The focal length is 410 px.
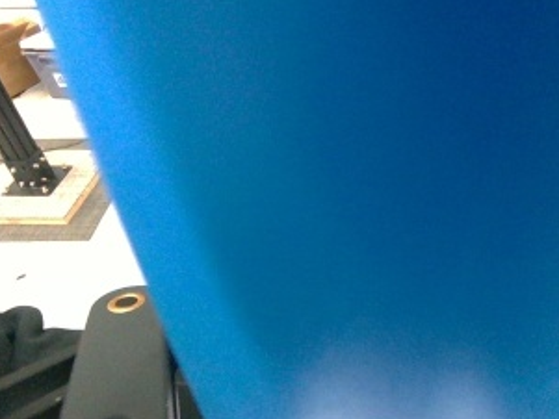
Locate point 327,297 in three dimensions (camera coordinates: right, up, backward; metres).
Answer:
(0.006, -0.010, -0.047)

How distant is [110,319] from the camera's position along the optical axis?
78 millimetres

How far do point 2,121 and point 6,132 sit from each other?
0.034 m

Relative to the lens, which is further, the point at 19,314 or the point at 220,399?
the point at 19,314

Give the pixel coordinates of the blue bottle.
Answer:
(403, 186)

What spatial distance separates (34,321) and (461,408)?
0.434m

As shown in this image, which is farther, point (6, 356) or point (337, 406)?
point (6, 356)

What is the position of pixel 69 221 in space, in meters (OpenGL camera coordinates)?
(-0.652, -0.037, -1.322)

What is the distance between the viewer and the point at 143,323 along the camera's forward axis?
7.7 centimetres

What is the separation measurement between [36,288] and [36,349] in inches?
33.97

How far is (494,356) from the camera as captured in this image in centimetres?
5.2

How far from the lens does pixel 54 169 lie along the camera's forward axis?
1.489m

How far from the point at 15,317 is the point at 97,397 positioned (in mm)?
412

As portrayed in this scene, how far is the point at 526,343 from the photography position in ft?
0.165

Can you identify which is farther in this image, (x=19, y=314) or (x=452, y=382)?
(x=19, y=314)

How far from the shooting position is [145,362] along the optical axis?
68 mm

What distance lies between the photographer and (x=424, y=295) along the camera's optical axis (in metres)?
0.046

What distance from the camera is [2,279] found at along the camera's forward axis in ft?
3.777
